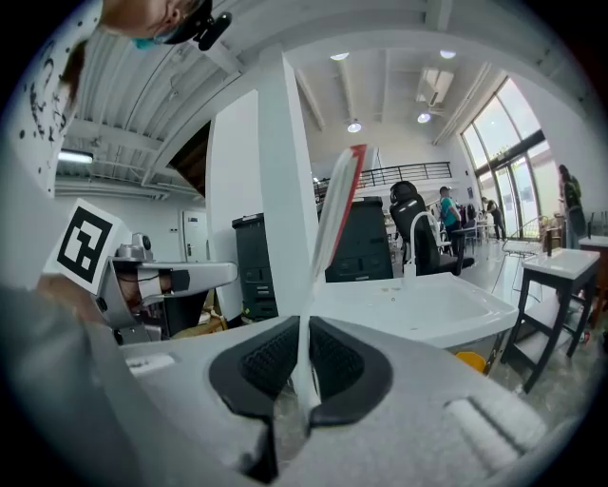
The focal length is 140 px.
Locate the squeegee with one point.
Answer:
(334, 214)

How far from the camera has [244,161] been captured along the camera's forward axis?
1.49 m

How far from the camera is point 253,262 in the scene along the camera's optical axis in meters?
1.12

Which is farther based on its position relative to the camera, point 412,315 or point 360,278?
point 360,278

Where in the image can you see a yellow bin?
(468, 360)

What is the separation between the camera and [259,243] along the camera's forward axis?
1.09m

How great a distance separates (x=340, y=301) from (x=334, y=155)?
6.35 m

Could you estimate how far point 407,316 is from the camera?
1.264ft

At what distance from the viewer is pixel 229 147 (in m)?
1.29

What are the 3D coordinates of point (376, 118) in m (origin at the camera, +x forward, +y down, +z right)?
(4.390, -5.199, 2.919)

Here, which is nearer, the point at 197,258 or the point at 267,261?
the point at 267,261

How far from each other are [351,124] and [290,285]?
612.0 cm

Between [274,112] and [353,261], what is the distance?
3.444 feet

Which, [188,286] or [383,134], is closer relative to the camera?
[188,286]

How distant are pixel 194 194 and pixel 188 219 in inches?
26.65

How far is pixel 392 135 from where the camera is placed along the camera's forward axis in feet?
15.15

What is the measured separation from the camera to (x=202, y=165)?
191.9 centimetres

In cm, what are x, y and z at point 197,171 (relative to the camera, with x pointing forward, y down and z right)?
(203.0, -130.5, -192.3)

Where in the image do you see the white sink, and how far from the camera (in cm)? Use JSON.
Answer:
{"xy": [418, 306], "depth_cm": 41.9}

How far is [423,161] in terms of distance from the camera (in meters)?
4.47
